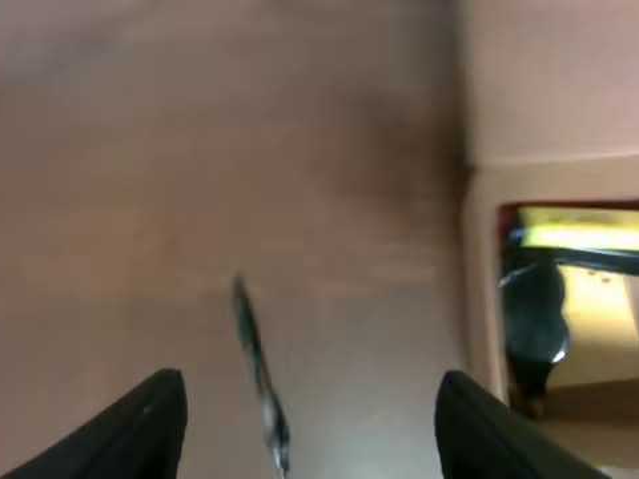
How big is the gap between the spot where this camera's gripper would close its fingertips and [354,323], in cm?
21.7

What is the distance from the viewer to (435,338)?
0.295m

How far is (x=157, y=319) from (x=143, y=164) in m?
0.136

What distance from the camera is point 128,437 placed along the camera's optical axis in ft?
0.220

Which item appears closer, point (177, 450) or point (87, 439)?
point (87, 439)

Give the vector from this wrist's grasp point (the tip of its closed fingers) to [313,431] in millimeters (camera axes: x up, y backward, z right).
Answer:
(-101, -207, -1)

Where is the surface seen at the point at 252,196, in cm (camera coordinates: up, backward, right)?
(3.4, -34.5, -5.4)

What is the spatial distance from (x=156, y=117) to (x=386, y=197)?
0.715 ft

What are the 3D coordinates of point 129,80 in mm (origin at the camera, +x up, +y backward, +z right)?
(148, -394, -176)

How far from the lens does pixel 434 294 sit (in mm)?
300

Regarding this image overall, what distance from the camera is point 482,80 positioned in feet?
1.046

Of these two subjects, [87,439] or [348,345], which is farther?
[348,345]

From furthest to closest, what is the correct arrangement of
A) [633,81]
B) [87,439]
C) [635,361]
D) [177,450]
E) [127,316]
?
[127,316] > [633,81] > [635,361] > [177,450] > [87,439]

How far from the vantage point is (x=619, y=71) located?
29.8 centimetres

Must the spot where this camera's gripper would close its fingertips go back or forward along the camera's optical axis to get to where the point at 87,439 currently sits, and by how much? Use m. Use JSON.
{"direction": "back", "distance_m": 0.033}

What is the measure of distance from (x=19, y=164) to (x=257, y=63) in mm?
255

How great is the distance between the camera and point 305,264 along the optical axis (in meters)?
0.325

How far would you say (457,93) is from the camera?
12.65 inches

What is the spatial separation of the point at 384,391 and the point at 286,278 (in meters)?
0.106

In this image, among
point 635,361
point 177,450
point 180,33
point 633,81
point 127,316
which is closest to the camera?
point 177,450

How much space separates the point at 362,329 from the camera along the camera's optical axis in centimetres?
30.7

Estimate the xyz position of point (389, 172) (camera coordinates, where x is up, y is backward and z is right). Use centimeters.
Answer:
(5.0, -32.2, 5.1)

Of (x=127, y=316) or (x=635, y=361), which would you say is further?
(x=127, y=316)

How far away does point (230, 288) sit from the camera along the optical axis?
335mm

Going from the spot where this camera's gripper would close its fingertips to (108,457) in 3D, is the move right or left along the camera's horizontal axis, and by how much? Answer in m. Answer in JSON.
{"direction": "left", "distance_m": 0.027}

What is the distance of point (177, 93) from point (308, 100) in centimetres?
12.2

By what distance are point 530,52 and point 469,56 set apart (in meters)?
0.042
